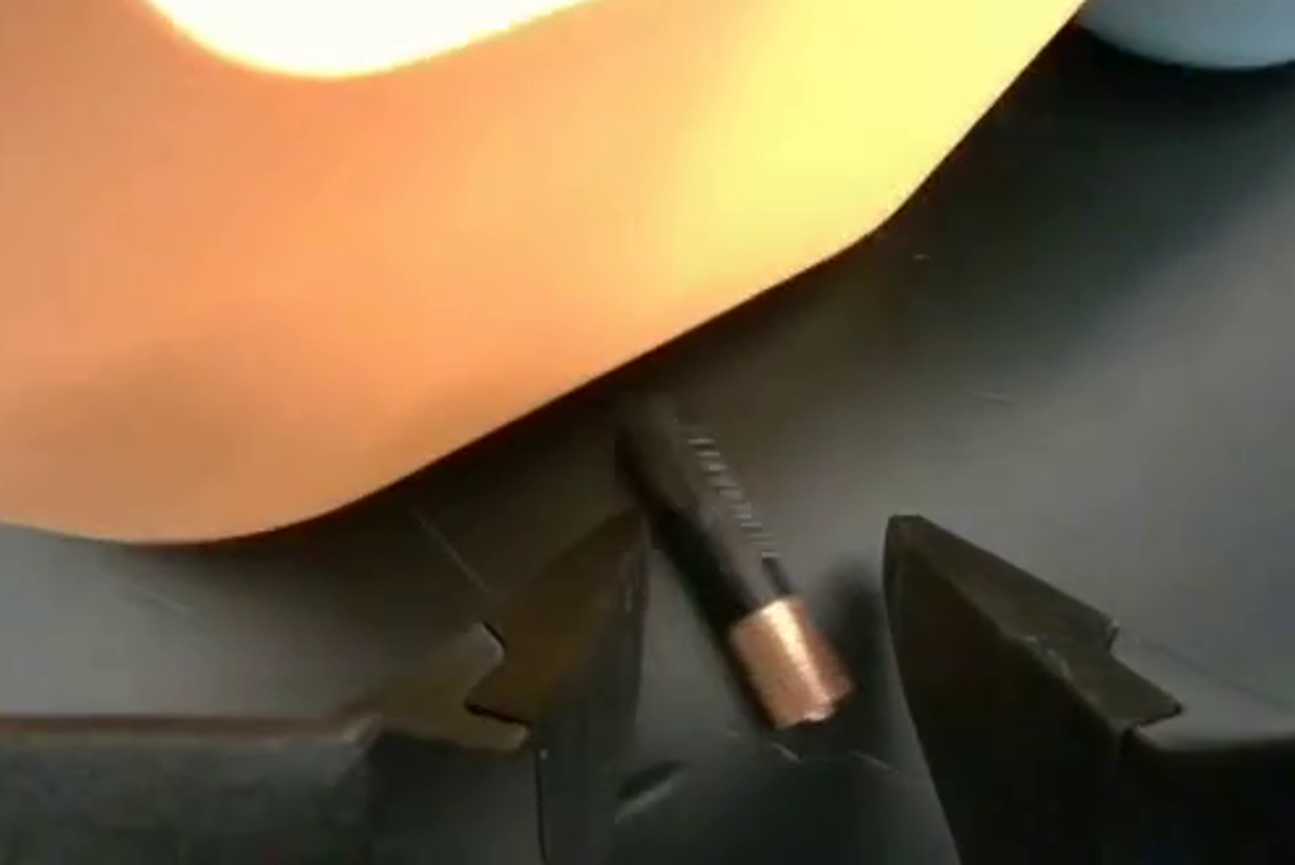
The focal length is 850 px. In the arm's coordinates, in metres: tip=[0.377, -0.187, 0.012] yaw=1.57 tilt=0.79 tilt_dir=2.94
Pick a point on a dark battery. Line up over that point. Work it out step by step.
Dark battery: pixel (705, 529)
Where the gripper would land: (745, 566)
Offset right in the image ≈ -0.006 m
Offset up in the image ≈ 0.005 m
Image right, in the arm's axes = (cos(yaw), sin(yaw)) = (cos(1.57), sin(1.57)) = (0.001, 1.000)
Image up, in the arm's axes = (-sin(yaw), cos(yaw)) = (-1.000, 0.001)
Move = offset right * image right + offset up * image up = -0.006 * (0.001, 1.000) + 0.005 * (-1.000, 0.001) = (-0.005, -0.006) m
New position = tip + move = (0.377, -0.187) + (-0.005, -0.006) = (0.372, -0.193) m
Distance to move = sqrt((-0.005)^2 + (-0.006)^2) = 0.008 m
Lined up before the move (within 0.02 m)? 0.008 < 0.02, so yes
